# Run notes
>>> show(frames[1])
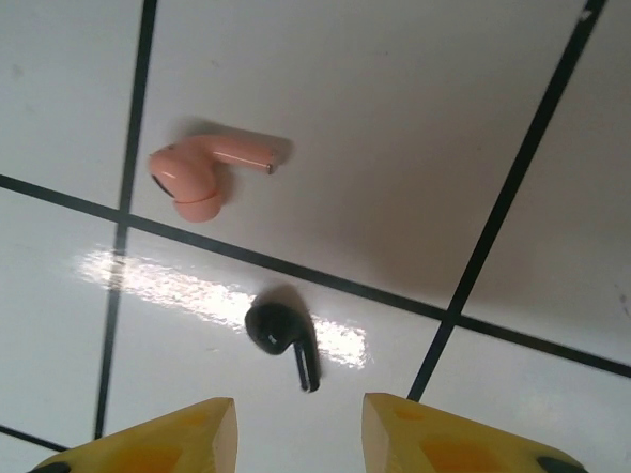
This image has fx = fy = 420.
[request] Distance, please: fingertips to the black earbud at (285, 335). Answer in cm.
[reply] about 3.1 cm
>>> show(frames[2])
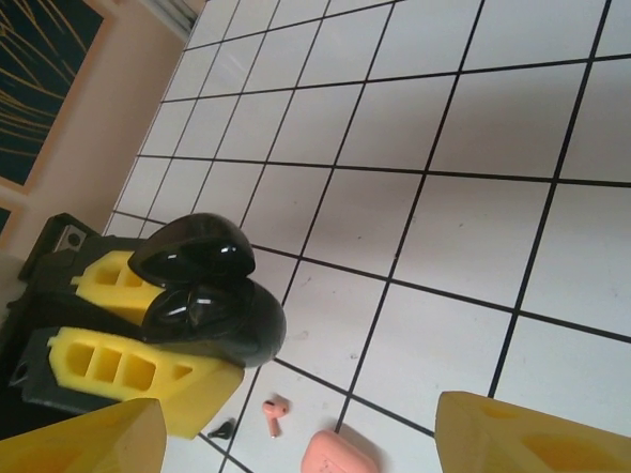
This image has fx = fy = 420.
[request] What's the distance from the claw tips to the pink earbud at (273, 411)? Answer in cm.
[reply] about 29.2 cm
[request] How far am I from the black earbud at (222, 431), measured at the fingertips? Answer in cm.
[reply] about 33.6 cm
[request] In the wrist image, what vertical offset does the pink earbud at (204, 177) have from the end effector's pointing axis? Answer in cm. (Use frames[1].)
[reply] up 4.4 cm
